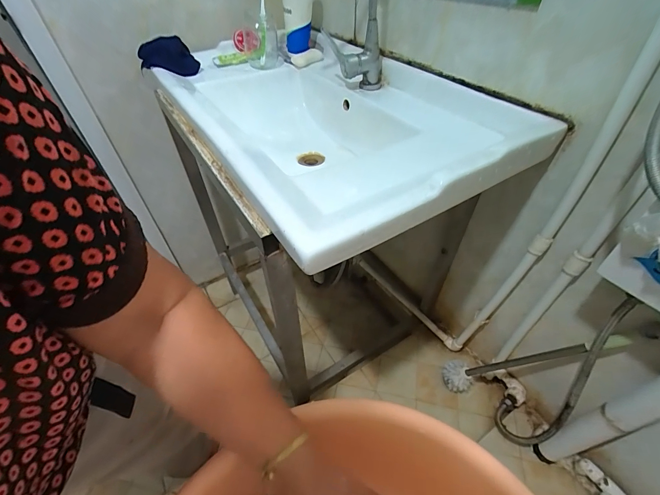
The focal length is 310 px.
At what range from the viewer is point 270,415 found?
0.259 metres

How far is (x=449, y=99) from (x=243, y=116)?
488 millimetres

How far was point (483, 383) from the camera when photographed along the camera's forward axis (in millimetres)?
839

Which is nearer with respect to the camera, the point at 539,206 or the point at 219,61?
the point at 539,206

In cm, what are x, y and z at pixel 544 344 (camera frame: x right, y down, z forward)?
(46.2, 20.9, 66.9)

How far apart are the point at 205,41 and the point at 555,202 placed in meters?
0.893

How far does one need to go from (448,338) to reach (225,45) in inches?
39.54

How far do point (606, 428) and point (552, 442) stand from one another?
14.6cm

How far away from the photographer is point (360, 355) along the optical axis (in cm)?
92.1

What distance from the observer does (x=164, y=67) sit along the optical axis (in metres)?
0.707

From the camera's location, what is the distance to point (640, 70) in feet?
1.261

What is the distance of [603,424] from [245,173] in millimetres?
754

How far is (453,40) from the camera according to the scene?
0.557 m

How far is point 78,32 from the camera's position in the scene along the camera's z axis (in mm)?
726

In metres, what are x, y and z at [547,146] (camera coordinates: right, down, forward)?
(0.330, -0.153, 0.471)

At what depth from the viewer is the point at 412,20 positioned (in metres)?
0.637

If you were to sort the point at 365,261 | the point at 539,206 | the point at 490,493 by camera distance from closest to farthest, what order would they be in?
the point at 490,493
the point at 539,206
the point at 365,261

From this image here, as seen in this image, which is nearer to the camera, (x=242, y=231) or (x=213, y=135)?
(x=213, y=135)

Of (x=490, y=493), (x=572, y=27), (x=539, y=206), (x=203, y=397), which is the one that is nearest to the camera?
(x=203, y=397)

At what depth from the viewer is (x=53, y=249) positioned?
17.1 centimetres

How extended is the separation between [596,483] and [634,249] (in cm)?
60.4

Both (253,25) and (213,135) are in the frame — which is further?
(253,25)

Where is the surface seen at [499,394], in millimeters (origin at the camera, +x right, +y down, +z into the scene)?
(443, 386, 812)
